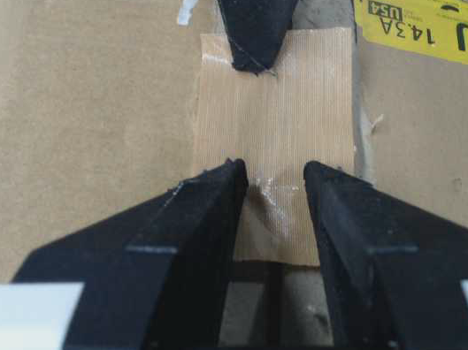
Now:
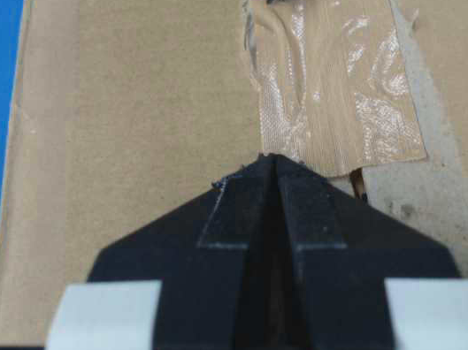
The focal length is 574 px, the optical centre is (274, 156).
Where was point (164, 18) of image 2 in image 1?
[122, 41]
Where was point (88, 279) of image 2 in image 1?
on the gripper
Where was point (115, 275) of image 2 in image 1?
on the gripper
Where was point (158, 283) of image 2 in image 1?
on the gripper
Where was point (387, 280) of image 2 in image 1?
on the gripper
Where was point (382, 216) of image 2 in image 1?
on the gripper
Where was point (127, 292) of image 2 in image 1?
on the gripper
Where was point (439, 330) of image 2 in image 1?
on the gripper
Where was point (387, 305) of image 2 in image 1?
on the gripper
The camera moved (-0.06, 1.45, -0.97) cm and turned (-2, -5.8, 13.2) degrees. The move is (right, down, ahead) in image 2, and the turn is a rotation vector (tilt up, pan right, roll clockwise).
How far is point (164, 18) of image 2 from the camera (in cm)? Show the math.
Same point in image 1: (122, 41)
Lens distortion: small
With the camera's turn undone = (122, 41) rotated by (2, 5.8, -13.2) degrees = (158, 54)
Disparity in y = 54 − 18 = 36 px
Pixels from centre = 54 − 156 = -102 px
Depth = (focal length × move down − pixels from centre × move ahead) / disparity = (574 × 1.45 − (-102) × (-0.97)) / 36 = (832.3 − 98.94) / 36 = 733.36 / 36 = 20.4 cm
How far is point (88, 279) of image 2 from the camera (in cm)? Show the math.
Same point in image 1: it moves with the camera, so can't triangulate
Depth by eye ≈ 8.7 cm
